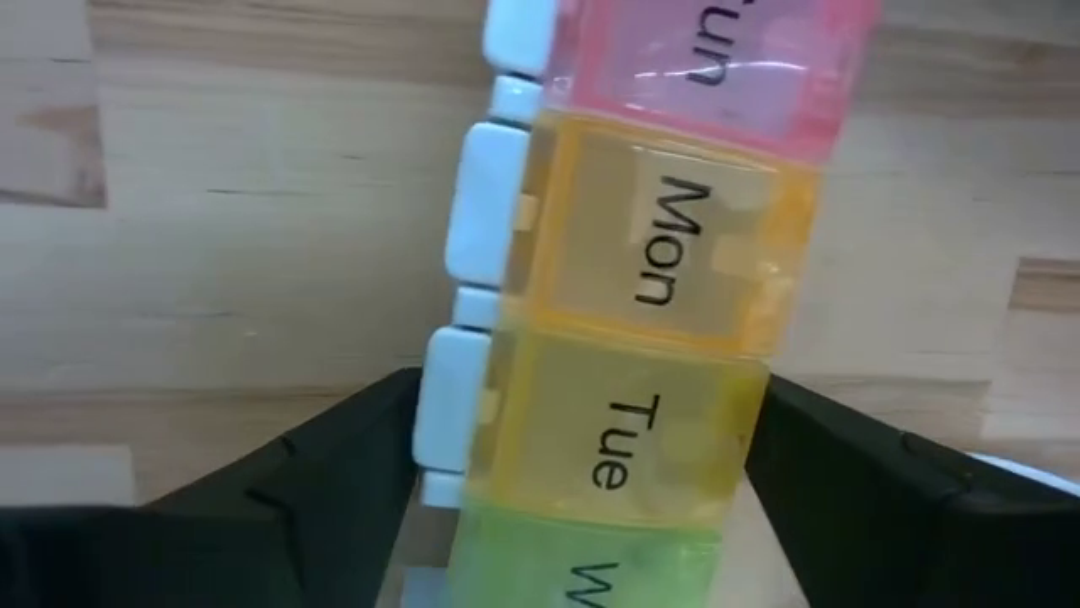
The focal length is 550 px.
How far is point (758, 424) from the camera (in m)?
0.095
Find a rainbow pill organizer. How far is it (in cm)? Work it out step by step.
Pixel: (635, 196)
Opposite edges: (448, 265), (783, 326)
Size in the image = √((783 - 448)² + (326 - 265)²) = 341 px
Physical size ≈ 5.5 cm
Distance = focal length × physical size / size in the image = 550 × 5.5 / 341 = 8.9 cm
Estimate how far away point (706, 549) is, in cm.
9.8
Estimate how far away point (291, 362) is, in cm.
11.3
